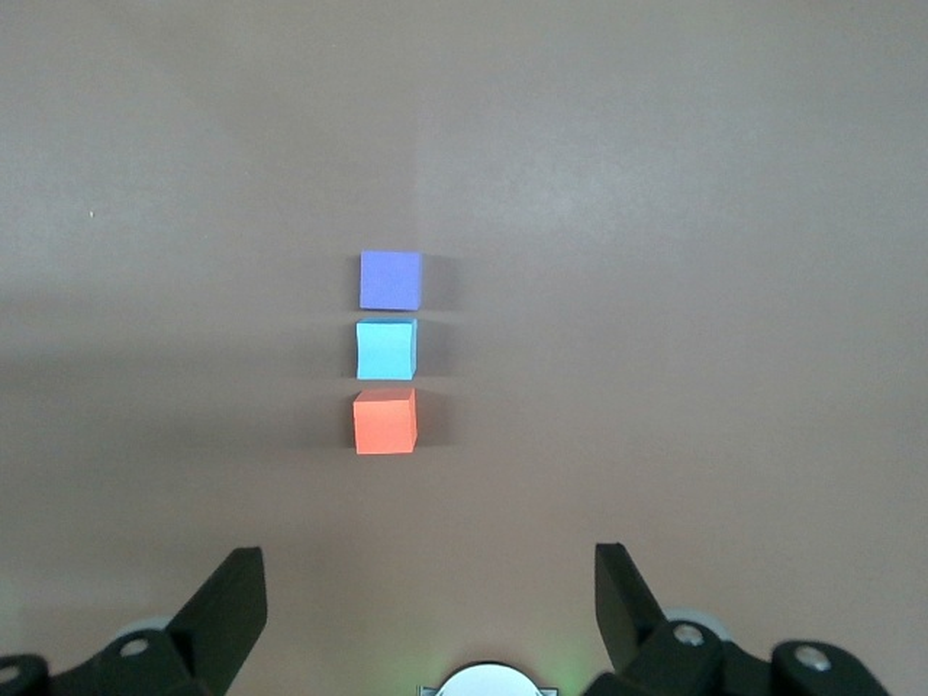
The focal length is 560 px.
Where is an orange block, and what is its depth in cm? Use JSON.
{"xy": [384, 412], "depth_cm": 61.6}
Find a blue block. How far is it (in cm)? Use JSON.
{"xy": [384, 340], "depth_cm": 60.8}
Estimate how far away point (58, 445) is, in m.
0.688
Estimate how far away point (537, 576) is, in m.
0.715
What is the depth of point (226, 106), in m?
0.618
